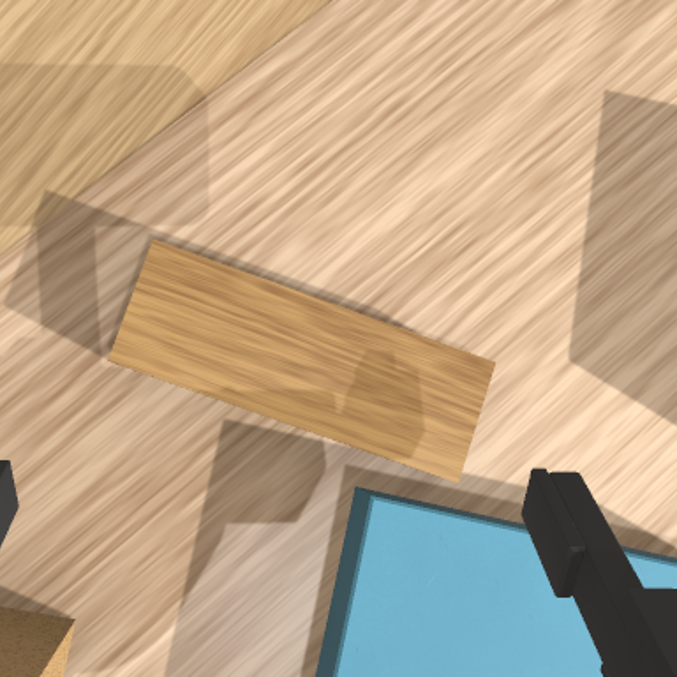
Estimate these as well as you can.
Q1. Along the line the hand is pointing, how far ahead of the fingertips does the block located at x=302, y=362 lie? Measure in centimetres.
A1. 7.3 centimetres

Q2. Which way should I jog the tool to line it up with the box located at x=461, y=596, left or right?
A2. right

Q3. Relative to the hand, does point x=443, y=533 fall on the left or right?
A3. right

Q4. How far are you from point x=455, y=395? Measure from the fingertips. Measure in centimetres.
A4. 9.1 centimetres

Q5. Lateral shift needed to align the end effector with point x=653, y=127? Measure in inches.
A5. right by 4.5 inches

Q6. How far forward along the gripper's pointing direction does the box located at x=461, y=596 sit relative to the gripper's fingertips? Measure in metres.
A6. 0.039 metres

